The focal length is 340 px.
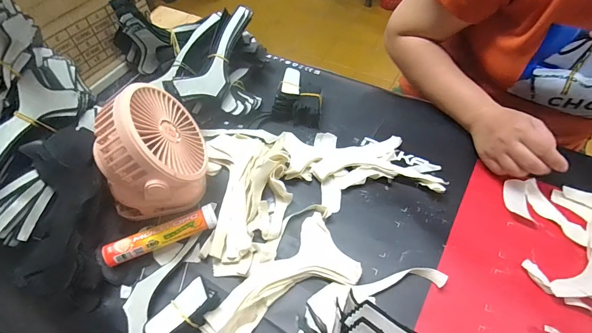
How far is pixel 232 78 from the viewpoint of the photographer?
0.56 m

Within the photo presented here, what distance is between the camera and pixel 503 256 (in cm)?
40.8

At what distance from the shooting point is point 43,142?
1.423 feet

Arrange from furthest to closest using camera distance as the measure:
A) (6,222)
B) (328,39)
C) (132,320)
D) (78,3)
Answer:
(328,39), (78,3), (6,222), (132,320)

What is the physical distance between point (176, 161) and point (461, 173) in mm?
377

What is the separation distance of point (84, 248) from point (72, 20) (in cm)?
39.4

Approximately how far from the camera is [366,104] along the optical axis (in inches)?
22.04

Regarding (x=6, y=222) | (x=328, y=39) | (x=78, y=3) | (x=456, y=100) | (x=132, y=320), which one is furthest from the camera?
(x=328, y=39)

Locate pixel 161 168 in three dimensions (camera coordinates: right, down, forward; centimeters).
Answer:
(-14.0, 0.2, 35.4)

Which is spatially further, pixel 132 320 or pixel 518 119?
pixel 518 119

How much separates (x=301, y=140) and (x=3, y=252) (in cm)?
42.3

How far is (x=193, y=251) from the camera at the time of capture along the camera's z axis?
0.43 m

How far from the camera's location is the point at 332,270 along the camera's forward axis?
0.39 metres

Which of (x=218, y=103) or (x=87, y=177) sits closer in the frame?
(x=87, y=177)

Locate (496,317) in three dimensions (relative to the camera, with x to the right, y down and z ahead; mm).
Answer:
(218, 164, 370)

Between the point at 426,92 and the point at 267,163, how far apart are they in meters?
0.29

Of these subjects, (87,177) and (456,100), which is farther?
(456,100)

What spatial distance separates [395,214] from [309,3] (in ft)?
6.22

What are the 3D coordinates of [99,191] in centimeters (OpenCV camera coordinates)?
(-24.0, 3.0, 41.4)

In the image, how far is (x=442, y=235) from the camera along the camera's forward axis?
42.6 centimetres

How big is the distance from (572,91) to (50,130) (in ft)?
2.30

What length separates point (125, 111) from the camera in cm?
34.1

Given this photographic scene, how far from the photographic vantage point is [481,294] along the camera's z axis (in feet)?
1.25
